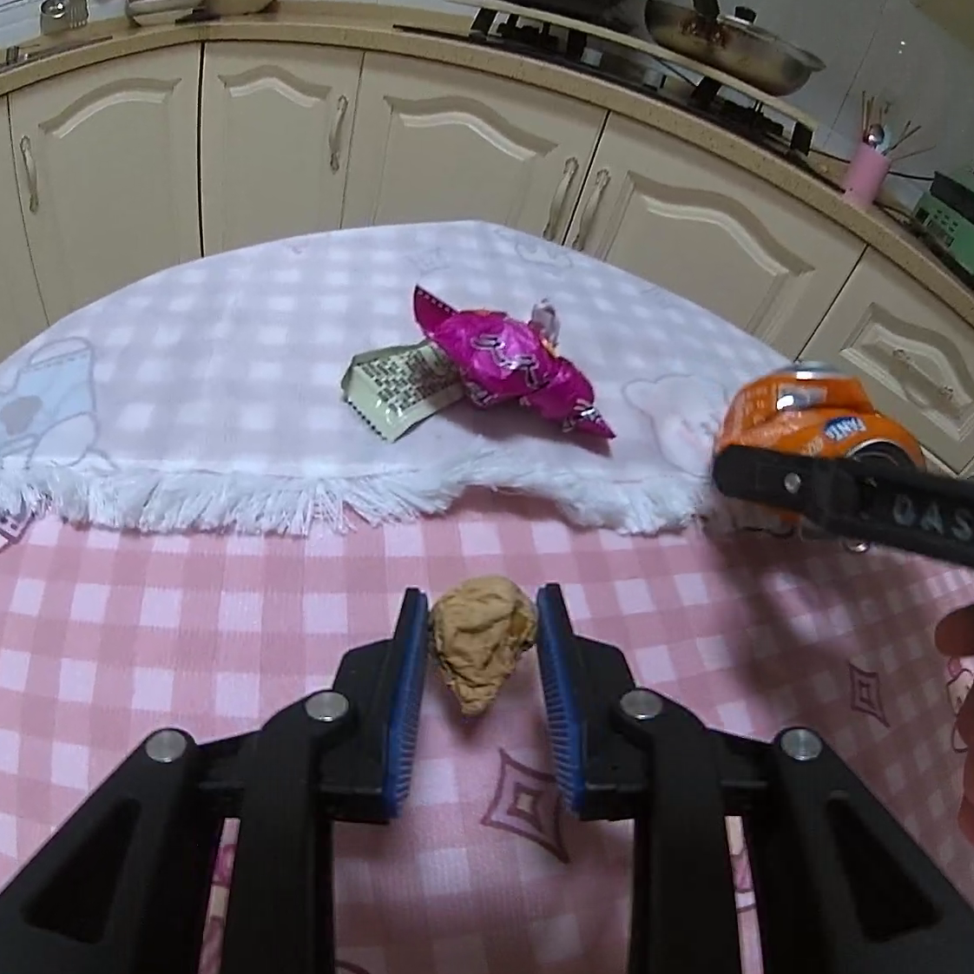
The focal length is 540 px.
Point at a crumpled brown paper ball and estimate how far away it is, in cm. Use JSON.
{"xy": [481, 642], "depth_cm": 11.4}
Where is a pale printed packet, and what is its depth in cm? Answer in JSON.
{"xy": [397, 389], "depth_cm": 19.3}
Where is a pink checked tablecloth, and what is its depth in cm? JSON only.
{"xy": [128, 628], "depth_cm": 12.1}
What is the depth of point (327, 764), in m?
0.068
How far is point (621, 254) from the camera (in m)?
0.740
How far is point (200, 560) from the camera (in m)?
0.141
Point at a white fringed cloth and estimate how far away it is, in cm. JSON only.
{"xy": [197, 350], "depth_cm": 19.5}
